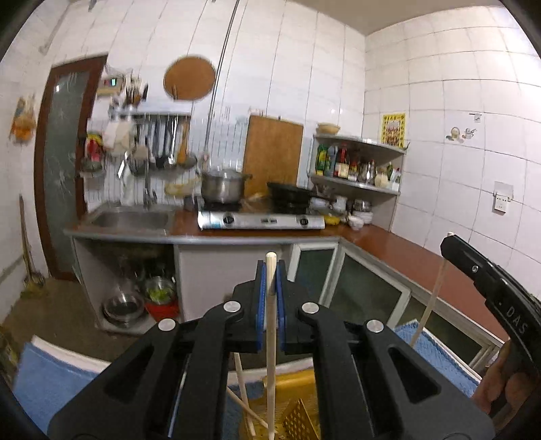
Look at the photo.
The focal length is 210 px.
**Where in the image do you see the sink, and how far from the camera (in centimeters)? If it isn't there, say None.**
(x=130, y=219), 96.0 cm

**How far does the stove lie from the point of view of this shot? (in centimeters) Number only. If it isn't there, say None.**
106.2

**What is the depth value of the spot at (x=415, y=103)? (in centimeters) Number only.**
114.9

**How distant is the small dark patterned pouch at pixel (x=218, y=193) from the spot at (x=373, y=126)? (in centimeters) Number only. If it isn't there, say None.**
None

**Check whether the camera can see a steel pot. Write 1 for yes and 0 for no.**
1

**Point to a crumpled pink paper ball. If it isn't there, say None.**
None

